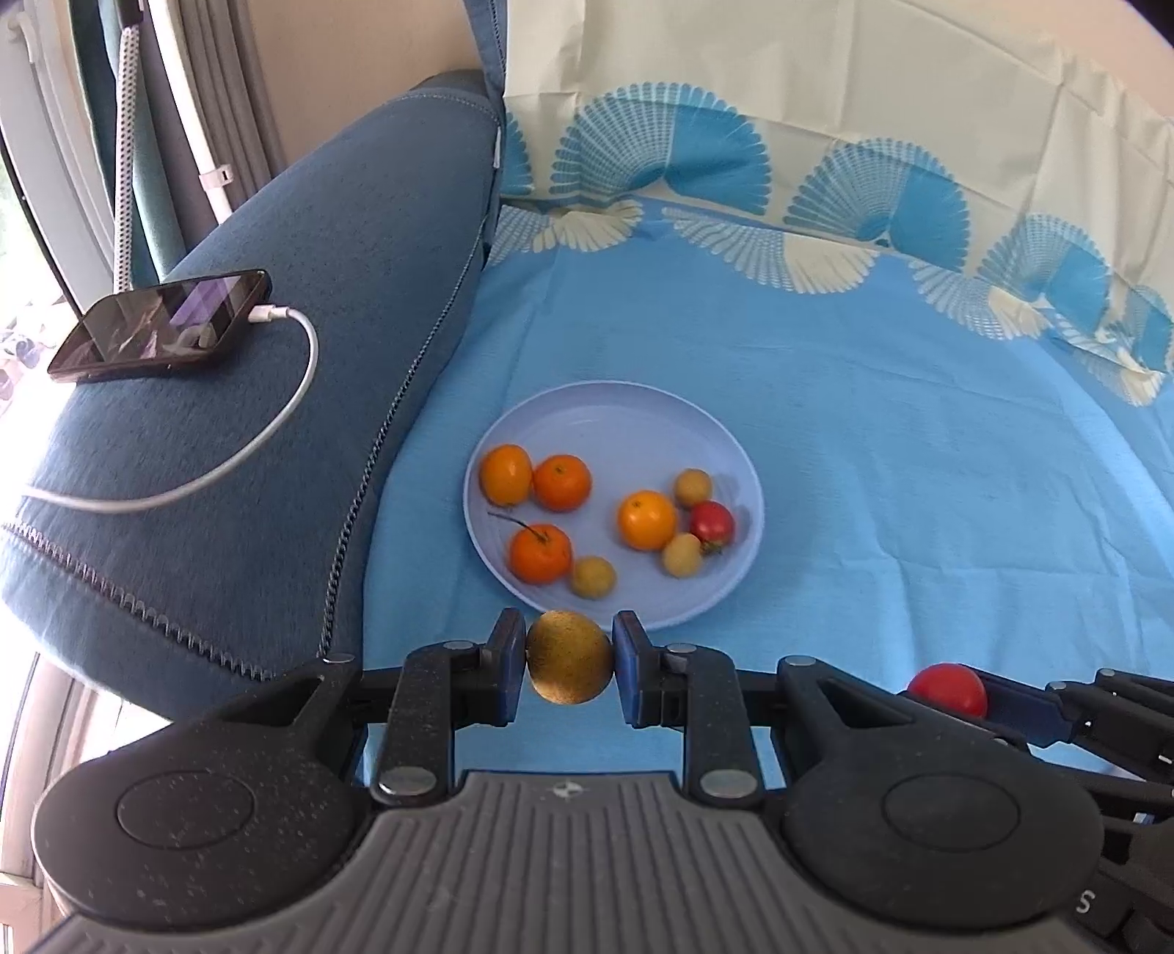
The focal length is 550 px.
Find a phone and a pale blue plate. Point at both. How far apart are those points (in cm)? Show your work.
Phone: at (162, 326), depth: about 23.3 cm
Pale blue plate: at (624, 410), depth: about 41.2 cm
Offset in the image plane: about 27.2 cm
Depth offset = 41.2 - 23.3 = 17.9 cm
Distance = sqrt(offset in the image plane^2 + depth offset^2) = sqrt(27.2^2 + 17.9^2) = 32.6 cm
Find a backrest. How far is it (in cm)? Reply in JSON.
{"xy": [807, 109], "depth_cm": 47.4}
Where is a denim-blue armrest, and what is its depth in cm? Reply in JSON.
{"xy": [293, 354], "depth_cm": 26.1}
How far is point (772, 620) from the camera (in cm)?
33.1
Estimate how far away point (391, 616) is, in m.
0.300
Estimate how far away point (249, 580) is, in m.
0.230
